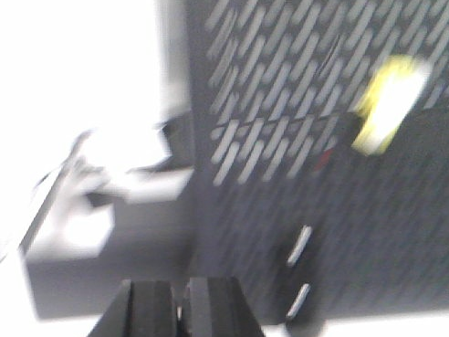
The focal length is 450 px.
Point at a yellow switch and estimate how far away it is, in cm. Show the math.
Position in the image: (389, 101)
Endpoints: (366, 89), (406, 115)
Size in the image = sqrt((406 - 366)^2 + (115 - 89)^2) = 48 px
Actual size: about 3.1 cm
Distance from the camera = focal length * actual size / size in the image = 450 * 3.1 / 48 = 29.1 cm
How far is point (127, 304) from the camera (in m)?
0.100
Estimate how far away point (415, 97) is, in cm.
27.9
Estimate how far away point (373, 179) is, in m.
0.298
